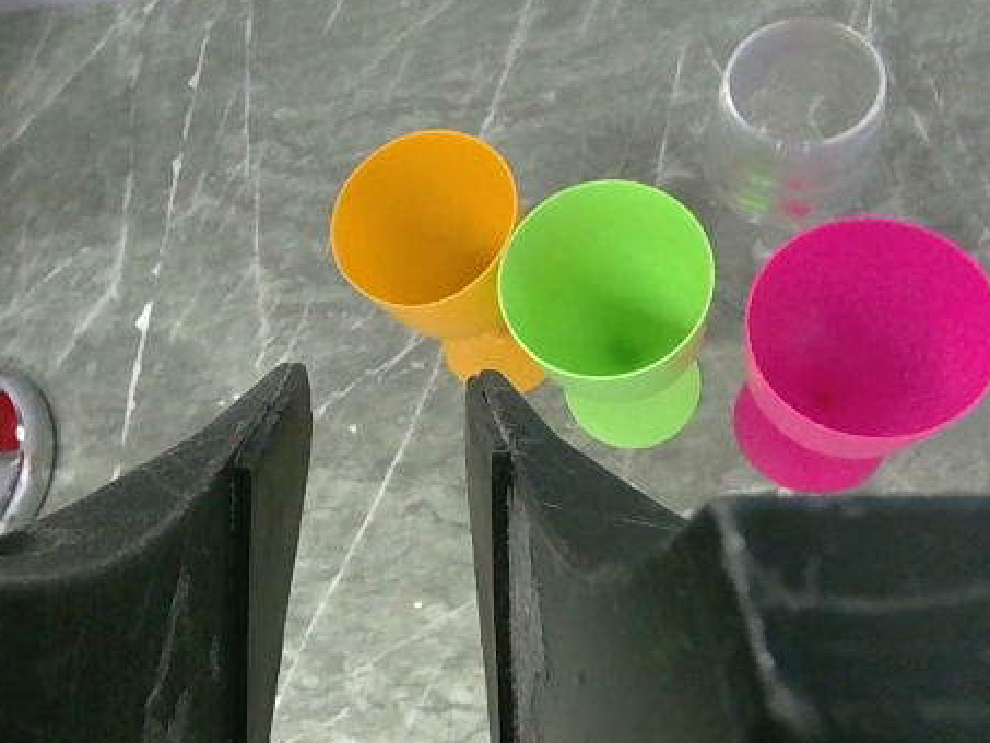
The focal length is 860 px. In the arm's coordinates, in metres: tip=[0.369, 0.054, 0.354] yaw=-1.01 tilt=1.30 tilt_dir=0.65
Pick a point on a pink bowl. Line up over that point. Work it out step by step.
Pink bowl: pixel (873, 317)
Where the gripper would land: (609, 556)
Gap right in the image ~ 0.124 m
Gap up in the image ~ 0.078 m
Image right, in the arm's axes = (cos(yaw), sin(yaw)) = (cos(-1.01), sin(-1.01)) = (0.532, -0.847)
Image up, in the arm's axes = (-sin(yaw), cos(yaw)) = (0.847, 0.532)
Move = gap right * image right + gap up * image up = 0.124 * (0.532, -0.847) + 0.078 * (0.847, 0.532) = (0.132, -0.064) m
Goal = tip + move = (0.369, 0.054) + (0.132, -0.064) = (0.501, -0.010) m
Length of the move = sqrt(0.132**2 + (-0.064)**2) = 0.147 m
Lined up already (within 0.02 m)? 0.147 >= 0.02, so no
